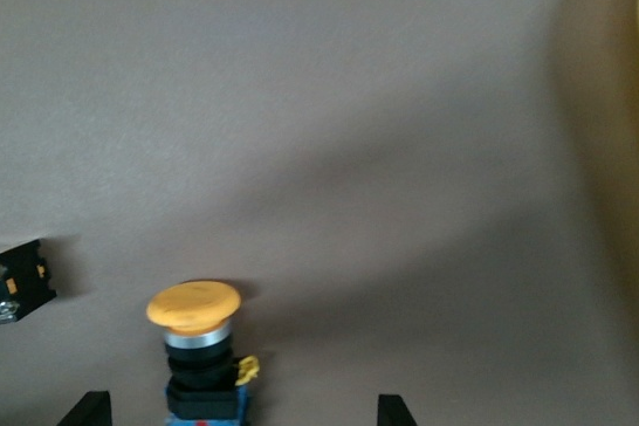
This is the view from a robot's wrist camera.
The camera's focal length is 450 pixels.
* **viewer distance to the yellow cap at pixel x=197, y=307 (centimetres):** 18.6
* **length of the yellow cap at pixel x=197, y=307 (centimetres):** 3.8
